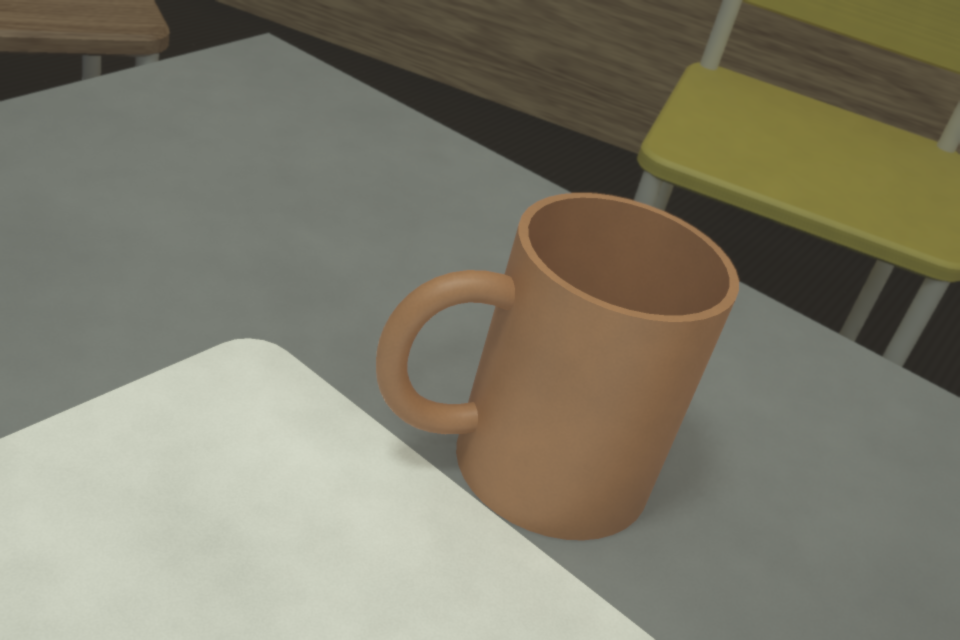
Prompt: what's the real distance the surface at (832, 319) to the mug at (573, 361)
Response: 189.9 centimeters.

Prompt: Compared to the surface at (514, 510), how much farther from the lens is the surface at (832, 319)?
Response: 174.8 centimeters.

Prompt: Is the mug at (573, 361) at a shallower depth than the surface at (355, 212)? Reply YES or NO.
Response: YES.

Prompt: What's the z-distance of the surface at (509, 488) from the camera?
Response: 35.2 centimeters.

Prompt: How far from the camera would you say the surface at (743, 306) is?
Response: 50.4 centimeters.

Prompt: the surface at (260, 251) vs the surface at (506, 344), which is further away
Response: The surface at (260, 251).

